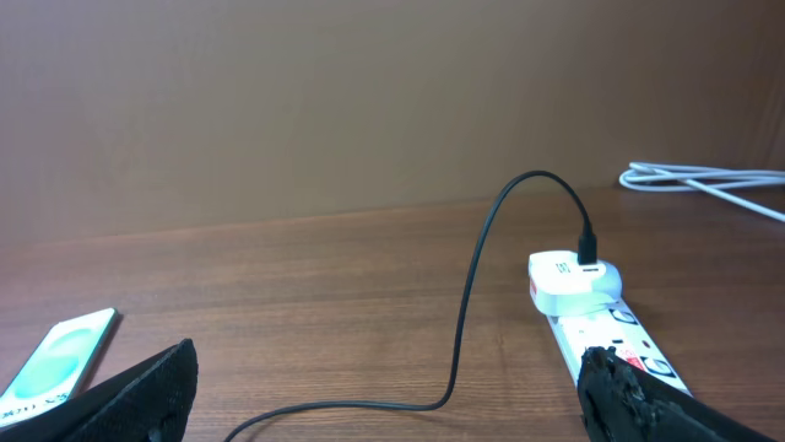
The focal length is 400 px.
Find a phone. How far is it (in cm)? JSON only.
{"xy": [50, 378], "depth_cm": 36.9}
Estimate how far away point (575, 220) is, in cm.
53.1
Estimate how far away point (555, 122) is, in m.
0.58
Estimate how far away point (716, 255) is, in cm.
42.1
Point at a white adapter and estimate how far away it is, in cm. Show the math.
Position in the image: (573, 289)
Edges: (530, 283), (621, 283)
Span in pixels = 621 − 530 = 91 px
Real span ≈ 7.1 cm
Depth = focal length × real span ÷ span in pixels = 400 × 7.1 ÷ 91 = 31.2 cm
